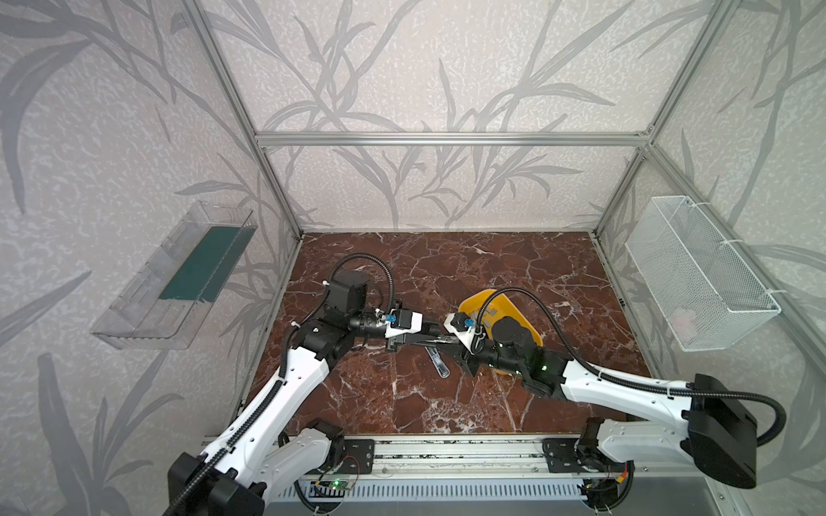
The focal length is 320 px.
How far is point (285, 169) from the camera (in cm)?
105.8
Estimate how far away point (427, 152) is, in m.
1.02
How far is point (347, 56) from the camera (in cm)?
81.0
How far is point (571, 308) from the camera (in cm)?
102.7
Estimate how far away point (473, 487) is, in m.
0.72
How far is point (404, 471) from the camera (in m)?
0.74
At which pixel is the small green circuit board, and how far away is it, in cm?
(337, 483), 72.3 cm
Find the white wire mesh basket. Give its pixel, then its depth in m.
(716, 311), 0.623 m
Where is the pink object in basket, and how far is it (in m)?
(685, 321), 0.745 m
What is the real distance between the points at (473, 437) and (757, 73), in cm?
102.9
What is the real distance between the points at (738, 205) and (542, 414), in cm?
67.1
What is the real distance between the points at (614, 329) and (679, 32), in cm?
79.9
